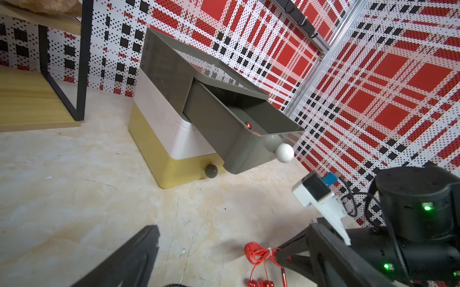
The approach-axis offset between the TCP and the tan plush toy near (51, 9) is 193 mm.
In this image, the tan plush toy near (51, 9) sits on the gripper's left.
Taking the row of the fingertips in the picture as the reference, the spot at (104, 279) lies below it.
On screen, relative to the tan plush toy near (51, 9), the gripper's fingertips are lower.
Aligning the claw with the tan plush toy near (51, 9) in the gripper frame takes 231 mm left and 136 mm up.
